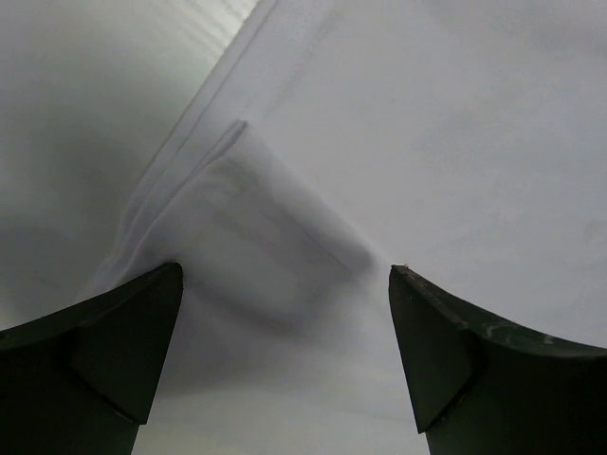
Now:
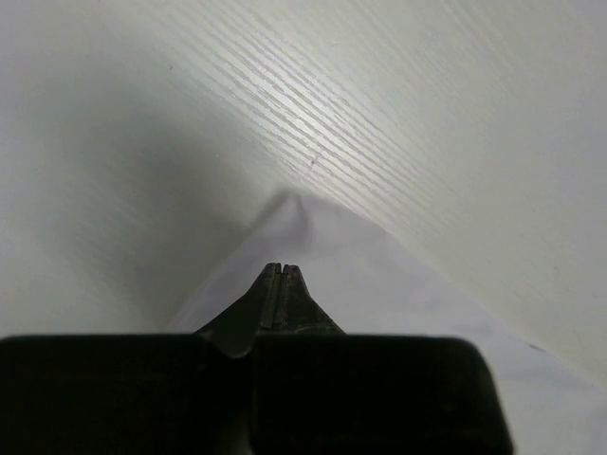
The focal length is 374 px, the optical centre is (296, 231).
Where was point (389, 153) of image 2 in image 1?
out of view
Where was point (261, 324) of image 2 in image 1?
on the gripper
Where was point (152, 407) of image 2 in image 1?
on the gripper
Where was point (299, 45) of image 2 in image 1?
out of view
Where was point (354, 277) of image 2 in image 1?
out of view
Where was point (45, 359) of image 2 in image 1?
on the gripper
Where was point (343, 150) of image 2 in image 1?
out of view
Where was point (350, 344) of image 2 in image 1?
on the gripper
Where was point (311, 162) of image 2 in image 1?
out of view
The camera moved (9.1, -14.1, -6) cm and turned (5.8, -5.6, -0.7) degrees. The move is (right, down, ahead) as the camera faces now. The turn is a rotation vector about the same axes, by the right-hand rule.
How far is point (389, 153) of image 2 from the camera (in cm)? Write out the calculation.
In image 1: out of view, so can't triangulate
Depth by eye ≈ 18.4 cm
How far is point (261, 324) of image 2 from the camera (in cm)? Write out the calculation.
In image 1: it moves with the camera, so can't triangulate
Depth by eye ≈ 8.6 cm
